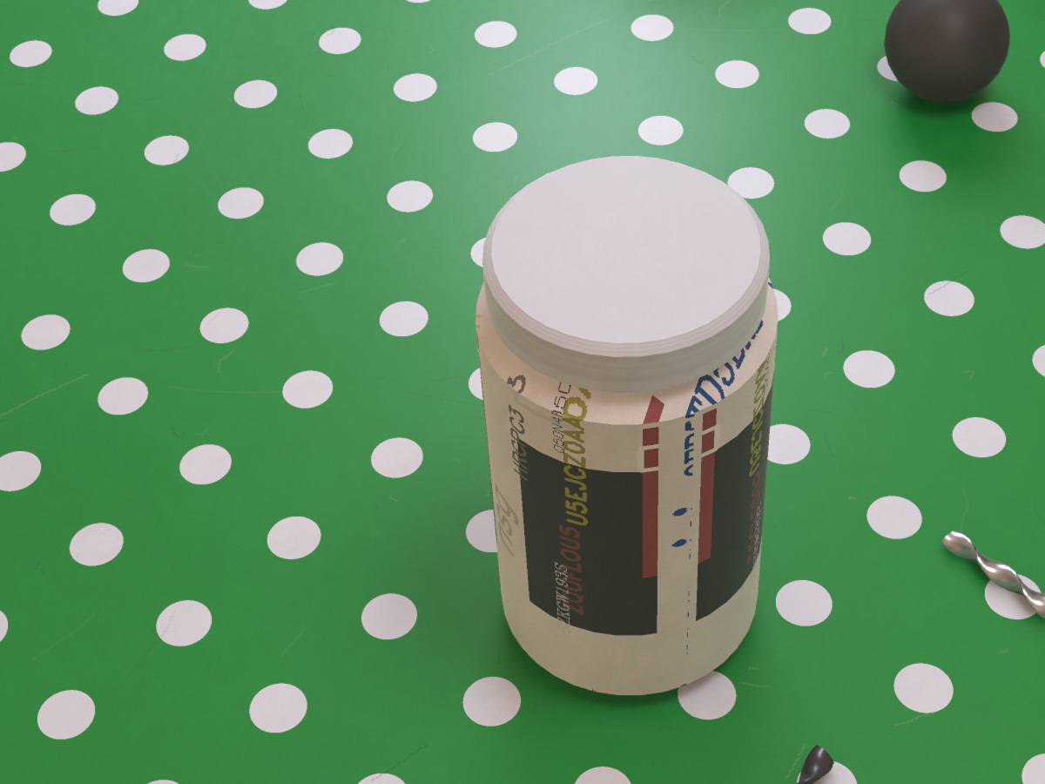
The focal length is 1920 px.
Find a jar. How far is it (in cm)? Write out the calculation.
Position in the image: (628, 418)
Edges: (484, 414), (769, 435)
Size in pixels = √((769 - 484)² + (435 - 414)²) = 286 px
Real size ≈ 6.5 cm
Distance from the camera = focal length · real size / size in pixels = 1920 · 6.5 / 286 = 43.6 cm
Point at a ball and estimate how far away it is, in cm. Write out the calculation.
Position in the image: (947, 46)
Edges: (885, 50), (1007, 50)
Size in pixels = 1007 - 885 = 122 px
Real size ≈ 3.8 cm
Distance from the camera = focal length · real size / size in pixels = 1920 · 3.8 / 122 = 59.8 cm
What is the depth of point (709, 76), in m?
0.65
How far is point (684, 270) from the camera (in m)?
0.40
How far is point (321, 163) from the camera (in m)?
0.63
